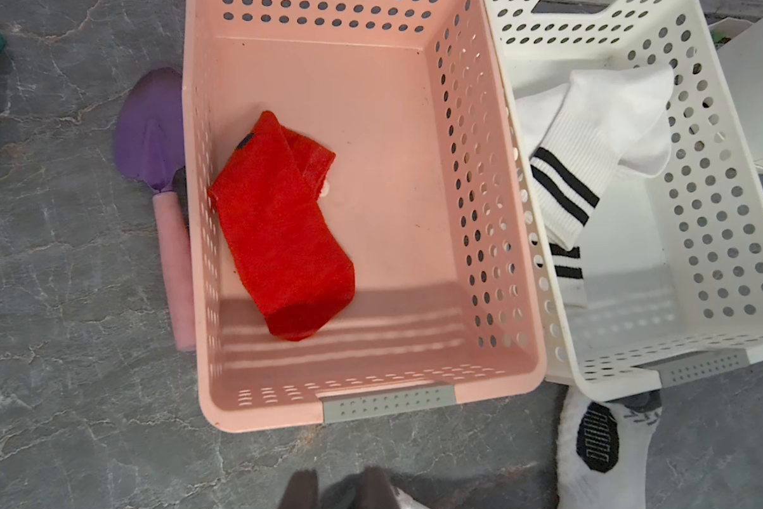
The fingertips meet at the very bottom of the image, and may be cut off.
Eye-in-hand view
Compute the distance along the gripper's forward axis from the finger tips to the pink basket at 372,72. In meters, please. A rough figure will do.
about 0.34 m
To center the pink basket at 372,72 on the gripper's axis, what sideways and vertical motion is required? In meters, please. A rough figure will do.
right 0.04 m, up 0.05 m
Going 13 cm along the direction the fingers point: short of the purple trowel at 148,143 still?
yes
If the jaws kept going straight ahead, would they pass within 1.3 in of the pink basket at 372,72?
no
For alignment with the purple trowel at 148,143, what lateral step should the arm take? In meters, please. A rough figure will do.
left 0.13 m
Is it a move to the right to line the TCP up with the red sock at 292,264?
no
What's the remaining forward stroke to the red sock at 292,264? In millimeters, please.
about 206 mm
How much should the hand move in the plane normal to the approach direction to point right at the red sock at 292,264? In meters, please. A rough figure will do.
left 0.03 m, down 0.06 m
